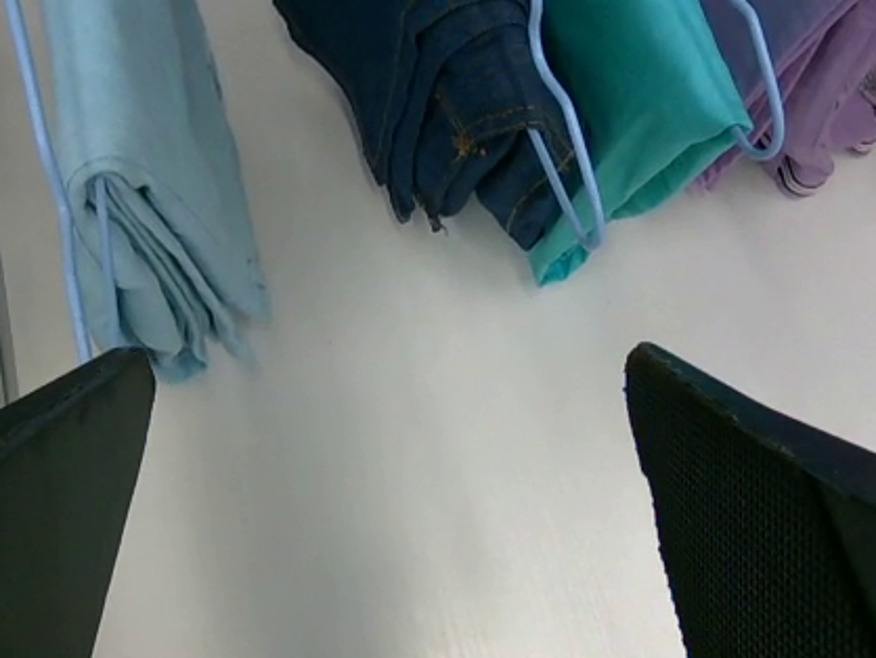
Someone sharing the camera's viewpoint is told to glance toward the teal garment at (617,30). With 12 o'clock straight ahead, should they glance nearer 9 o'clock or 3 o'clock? 3 o'clock
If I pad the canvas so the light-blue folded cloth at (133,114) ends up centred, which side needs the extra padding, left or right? left
